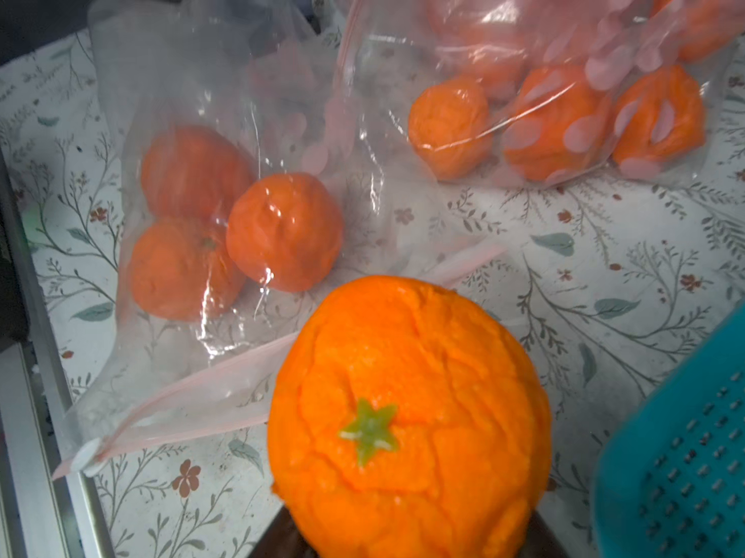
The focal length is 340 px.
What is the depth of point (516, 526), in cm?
6.2
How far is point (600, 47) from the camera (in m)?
0.218
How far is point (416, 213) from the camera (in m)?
0.281
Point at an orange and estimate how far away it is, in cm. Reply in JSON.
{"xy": [411, 421], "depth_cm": 6.2}
